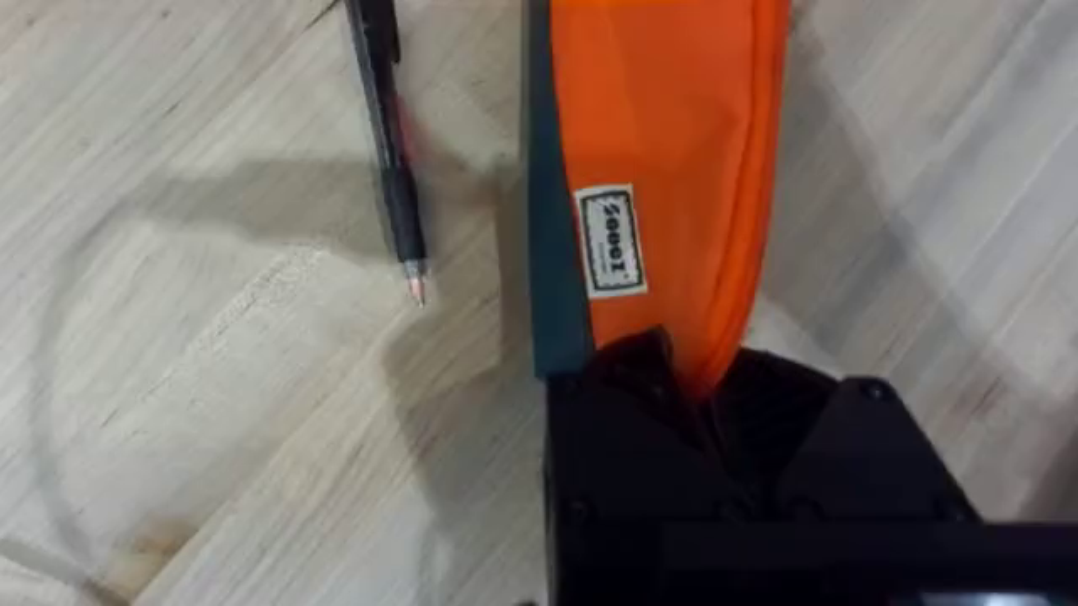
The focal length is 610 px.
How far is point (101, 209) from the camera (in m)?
0.206
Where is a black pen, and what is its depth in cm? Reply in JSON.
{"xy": [406, 224], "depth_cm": 22.2}
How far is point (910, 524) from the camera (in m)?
0.112
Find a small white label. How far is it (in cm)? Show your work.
Position in the image: (603, 202)
Edges: (602, 187), (618, 295)
Apparent size = √((618 - 602)² + (295 - 187)²) = 109 px
True size ≈ 3.4 cm
Distance from the camera = focal length × true size / apparent size = 610 × 3.4 / 109 = 19.0 cm
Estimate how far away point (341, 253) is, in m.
0.226
